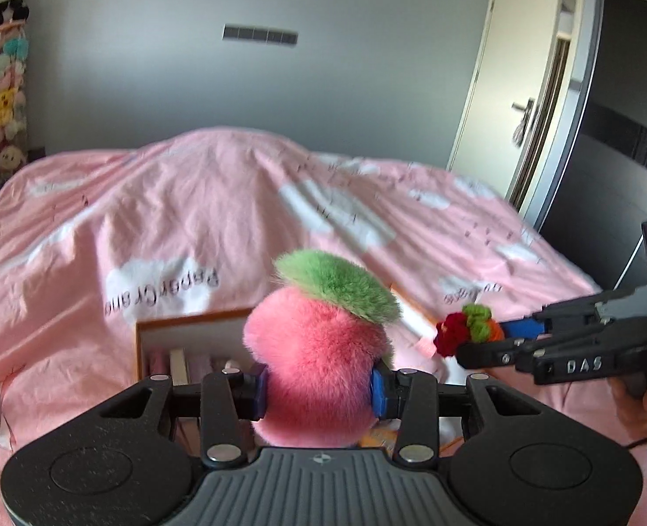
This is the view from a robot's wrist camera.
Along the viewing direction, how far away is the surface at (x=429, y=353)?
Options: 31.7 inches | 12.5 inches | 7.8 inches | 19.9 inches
12.5 inches

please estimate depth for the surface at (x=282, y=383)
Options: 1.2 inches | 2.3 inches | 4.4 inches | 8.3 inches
4.4 inches

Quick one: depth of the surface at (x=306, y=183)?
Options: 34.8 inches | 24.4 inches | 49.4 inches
24.4 inches

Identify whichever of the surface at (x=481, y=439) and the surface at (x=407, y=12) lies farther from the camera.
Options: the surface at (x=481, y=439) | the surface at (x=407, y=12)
the surface at (x=407, y=12)

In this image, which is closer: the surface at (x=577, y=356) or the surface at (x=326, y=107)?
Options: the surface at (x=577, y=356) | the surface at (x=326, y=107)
the surface at (x=577, y=356)

